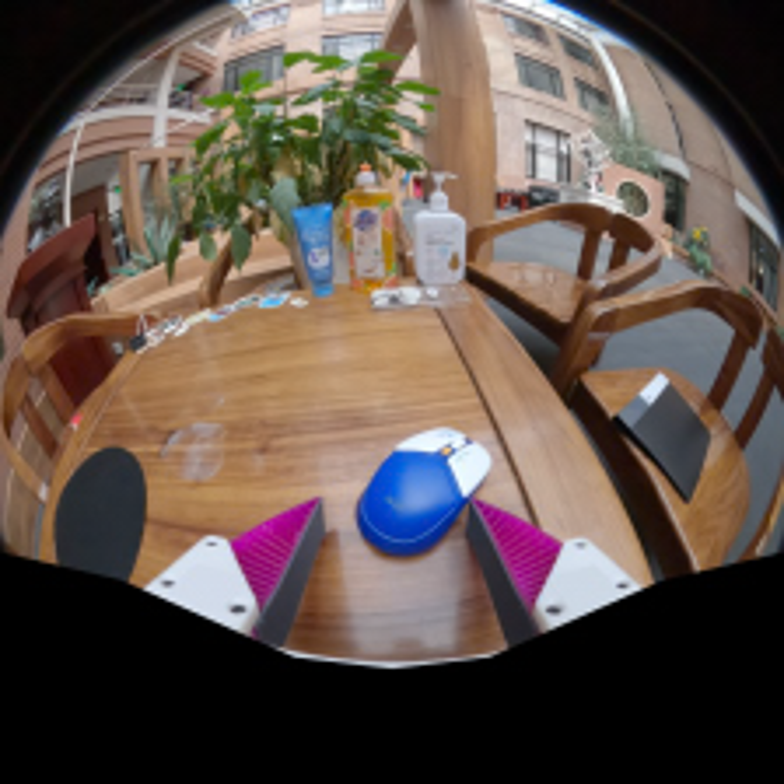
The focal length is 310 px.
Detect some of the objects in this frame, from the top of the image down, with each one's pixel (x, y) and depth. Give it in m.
blue squeeze tube: [313, 225]; 0.427 m
yellow liquid soap bottle: [369, 236]; 0.436 m
white pump bottle: [439, 236]; 0.445 m
wooden chair: [264, 260]; 1.451 m
wooden chair: [544, 299]; 0.849 m
blue and white computer mouse: [428, 481]; 0.178 m

